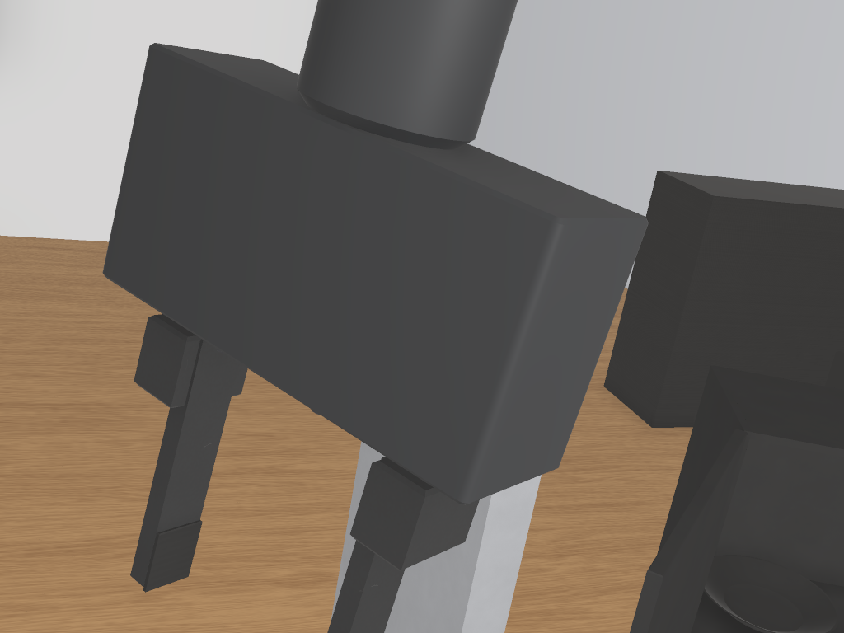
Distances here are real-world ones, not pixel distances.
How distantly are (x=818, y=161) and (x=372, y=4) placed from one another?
4.184 metres

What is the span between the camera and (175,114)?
26.2 cm

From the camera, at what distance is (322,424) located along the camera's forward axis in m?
2.972

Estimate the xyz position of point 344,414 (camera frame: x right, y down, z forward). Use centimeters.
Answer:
(-1.7, 2.2, 23.7)

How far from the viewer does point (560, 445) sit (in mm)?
246

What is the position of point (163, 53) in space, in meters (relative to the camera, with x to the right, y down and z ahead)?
(-0.064, -0.065, 0.263)

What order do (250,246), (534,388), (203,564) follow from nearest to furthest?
1. (534,388)
2. (250,246)
3. (203,564)

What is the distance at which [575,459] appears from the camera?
3038mm

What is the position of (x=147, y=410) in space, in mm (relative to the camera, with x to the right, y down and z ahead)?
(-742, 255, 2865)

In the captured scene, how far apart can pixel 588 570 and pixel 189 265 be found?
7.695 ft

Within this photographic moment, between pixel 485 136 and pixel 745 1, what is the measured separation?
155.0cm

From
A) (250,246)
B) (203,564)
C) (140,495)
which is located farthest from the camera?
(140,495)

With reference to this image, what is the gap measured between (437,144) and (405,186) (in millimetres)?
19

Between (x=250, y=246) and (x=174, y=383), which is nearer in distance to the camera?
(x=250, y=246)

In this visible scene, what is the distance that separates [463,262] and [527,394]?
0.102ft

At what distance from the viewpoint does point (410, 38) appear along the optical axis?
22.3cm

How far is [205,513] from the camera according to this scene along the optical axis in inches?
95.80

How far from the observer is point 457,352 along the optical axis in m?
0.217

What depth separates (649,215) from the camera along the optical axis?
3393mm

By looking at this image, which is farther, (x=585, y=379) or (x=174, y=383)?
(x=174, y=383)

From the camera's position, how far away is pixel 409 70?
0.225 meters

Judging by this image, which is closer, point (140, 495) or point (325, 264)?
point (325, 264)

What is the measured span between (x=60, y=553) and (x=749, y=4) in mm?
3378
